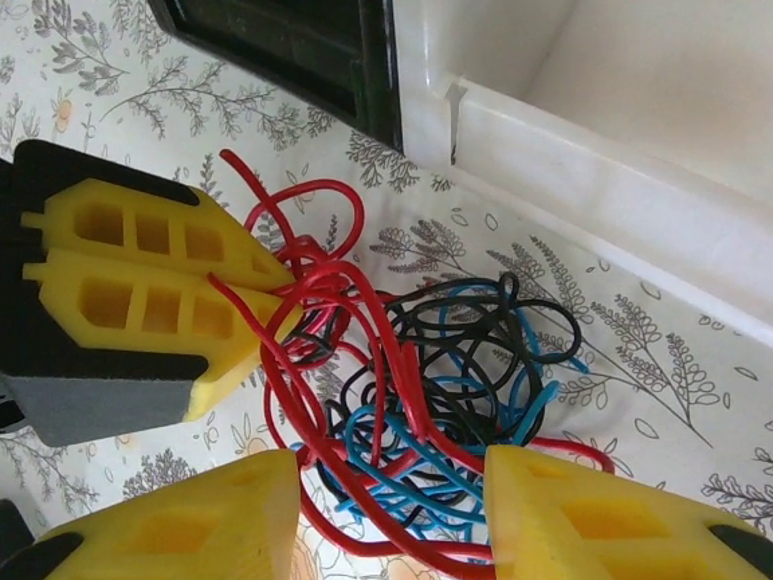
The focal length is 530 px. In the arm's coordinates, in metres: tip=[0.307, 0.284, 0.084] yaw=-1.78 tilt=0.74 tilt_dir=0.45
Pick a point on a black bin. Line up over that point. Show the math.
Black bin: at (289, 46)
Going straight down, the gripper lands at: (465, 436)
Error right in the picture ≈ -0.046 m
Error up in the picture ≈ 0.109 m
Picture right, in the arm's axes = (cos(yaw), sin(yaw)) = (cos(-1.78), sin(-1.78)) = (-0.208, -0.978)
Picture up, in the arm's axes = (-sin(yaw), cos(yaw)) = (0.978, -0.208)
Move = error right · picture right + error up · picture up = -0.046 · (-0.208, -0.978) + 0.109 · (0.978, -0.208) = (0.116, 0.022) m
New position = tip + move = (0.307, 0.284) + (0.116, 0.022) = (0.423, 0.306) m
Distance to move = √(0.116² + 0.022²) = 0.118 m
Lined up before the move (within 0.02 m)? 0.118 ≥ 0.02, so no
